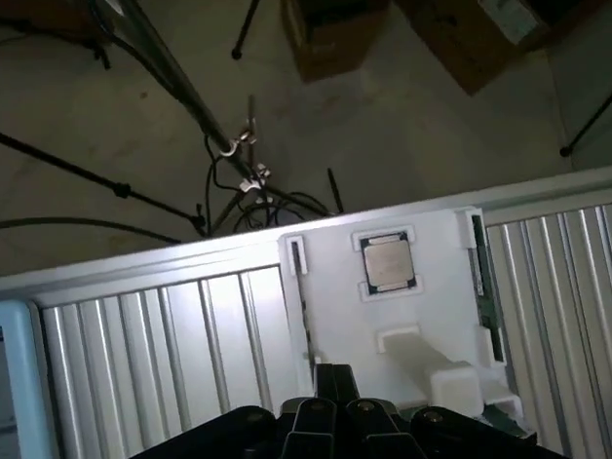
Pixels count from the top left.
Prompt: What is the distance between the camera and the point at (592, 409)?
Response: 14.6 in

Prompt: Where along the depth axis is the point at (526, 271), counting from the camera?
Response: 14.9 in

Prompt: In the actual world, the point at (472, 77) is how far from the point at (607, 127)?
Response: 16.0 in

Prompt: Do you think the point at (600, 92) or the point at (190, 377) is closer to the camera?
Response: the point at (190, 377)

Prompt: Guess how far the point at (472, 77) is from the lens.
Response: 46.8 in

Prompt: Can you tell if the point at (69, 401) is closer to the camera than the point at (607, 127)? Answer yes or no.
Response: yes

